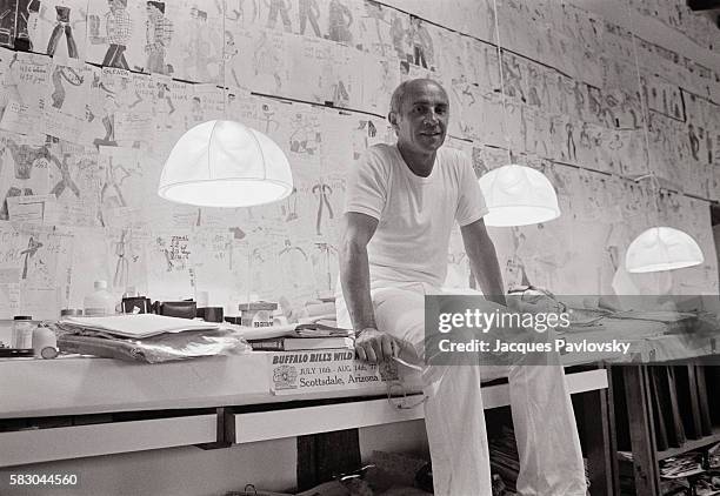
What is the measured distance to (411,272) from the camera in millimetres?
2131

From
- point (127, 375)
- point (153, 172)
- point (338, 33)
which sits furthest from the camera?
point (338, 33)

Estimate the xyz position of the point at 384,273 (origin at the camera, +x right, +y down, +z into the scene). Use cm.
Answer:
(8, 9, 212)

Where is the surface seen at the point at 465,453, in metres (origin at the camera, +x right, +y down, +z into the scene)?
(0.28, 0.54, 1.66)

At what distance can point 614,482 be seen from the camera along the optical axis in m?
2.46

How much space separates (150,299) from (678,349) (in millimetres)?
2345

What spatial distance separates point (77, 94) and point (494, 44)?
2586mm

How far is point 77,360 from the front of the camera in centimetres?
128

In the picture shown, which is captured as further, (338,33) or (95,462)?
(338,33)

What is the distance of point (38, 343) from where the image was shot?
1821 mm

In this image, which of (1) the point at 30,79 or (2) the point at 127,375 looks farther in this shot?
(1) the point at 30,79

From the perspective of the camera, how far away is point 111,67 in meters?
2.49

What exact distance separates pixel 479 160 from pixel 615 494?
6.44ft

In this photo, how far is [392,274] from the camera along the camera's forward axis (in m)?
2.12

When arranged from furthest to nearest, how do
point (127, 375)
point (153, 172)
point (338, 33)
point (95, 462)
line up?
point (338, 33)
point (153, 172)
point (95, 462)
point (127, 375)

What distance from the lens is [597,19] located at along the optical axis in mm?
4840

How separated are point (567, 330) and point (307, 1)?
1981mm

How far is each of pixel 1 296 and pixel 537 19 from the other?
3.68 metres

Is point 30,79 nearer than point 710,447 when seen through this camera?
Yes

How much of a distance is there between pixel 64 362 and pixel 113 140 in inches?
55.4

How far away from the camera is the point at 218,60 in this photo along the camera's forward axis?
277 cm

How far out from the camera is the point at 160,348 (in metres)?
1.36

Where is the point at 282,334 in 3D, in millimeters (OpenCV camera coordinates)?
(-200, 224, 1631)
